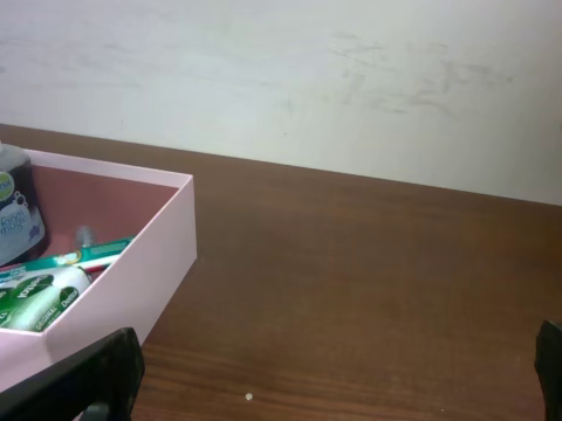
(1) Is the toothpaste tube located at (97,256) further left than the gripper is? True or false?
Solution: True.
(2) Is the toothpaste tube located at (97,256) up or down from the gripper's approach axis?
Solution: down
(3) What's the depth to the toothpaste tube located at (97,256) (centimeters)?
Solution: 33.7
